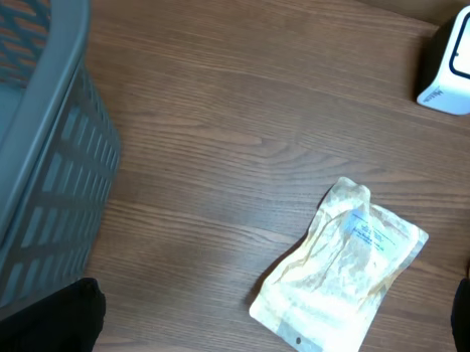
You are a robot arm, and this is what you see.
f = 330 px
Question: by how far is the grey plastic lattice basket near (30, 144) above or below the gripper axis in the wrist cam image
Use inches.
Answer: 0.7 in up

Question: You're trying to reach the grey plastic lattice basket. Move left or right?
Answer: Left

Question: My fingers vs the packet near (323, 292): how far apart, left to right? Use inches.
Answer: 3.0 in to the right

